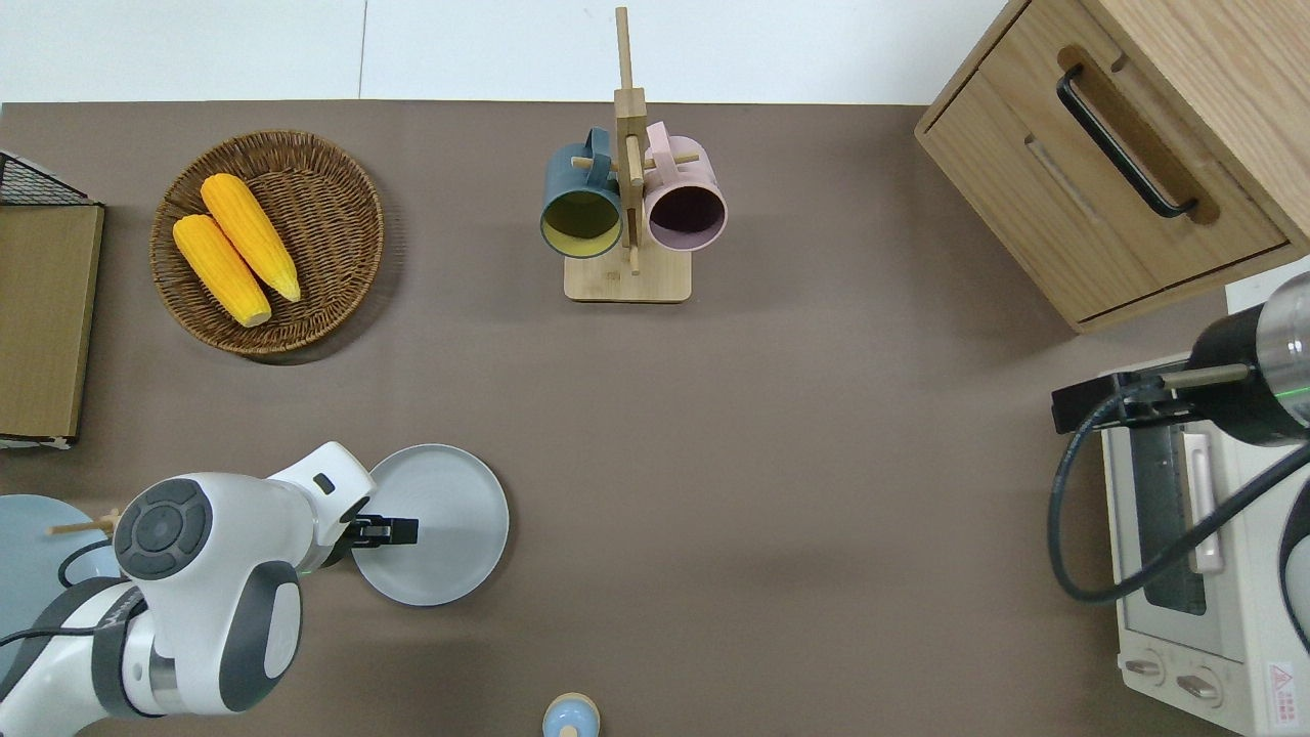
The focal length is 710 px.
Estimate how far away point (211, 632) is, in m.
0.50
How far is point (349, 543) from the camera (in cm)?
69.8
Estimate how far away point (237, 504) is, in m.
0.52
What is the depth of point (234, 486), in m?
0.53
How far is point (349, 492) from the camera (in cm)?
63.9
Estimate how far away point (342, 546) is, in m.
0.69
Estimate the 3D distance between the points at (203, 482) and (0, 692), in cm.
18.2
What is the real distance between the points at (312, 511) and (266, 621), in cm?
11.6
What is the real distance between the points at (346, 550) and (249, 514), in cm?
18.5
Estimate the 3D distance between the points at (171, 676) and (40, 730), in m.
0.09
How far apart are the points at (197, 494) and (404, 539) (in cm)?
27.1
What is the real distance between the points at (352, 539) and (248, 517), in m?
0.19
